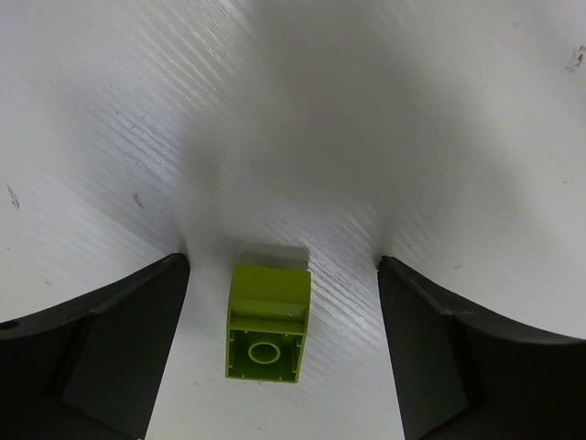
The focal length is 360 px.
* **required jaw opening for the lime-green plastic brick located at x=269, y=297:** 3.1 cm.
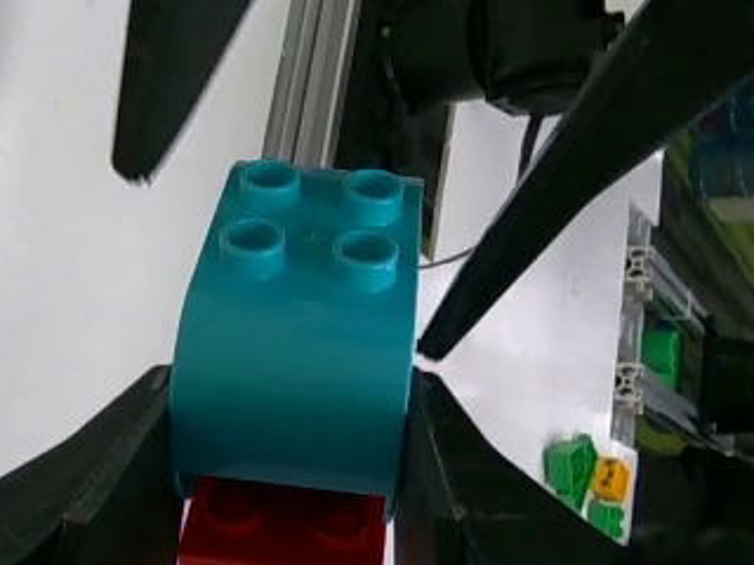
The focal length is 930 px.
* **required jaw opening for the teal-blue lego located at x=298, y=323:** 3.1 cm.
